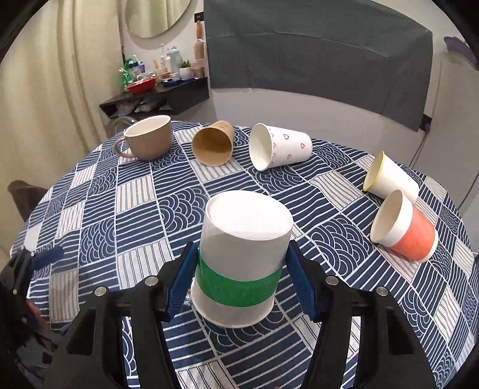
viewer distance to the brown paper cup at column 213, row 147:
0.326m
gripper opening for the heart-printed cup at column 280, row 147:
0.060m
the brown paper cup at column 213, row 147 to the bench at column 144, row 191 straight line:
0.146m
depth at the yellow-rimmed cup at column 391, row 178:
0.202m
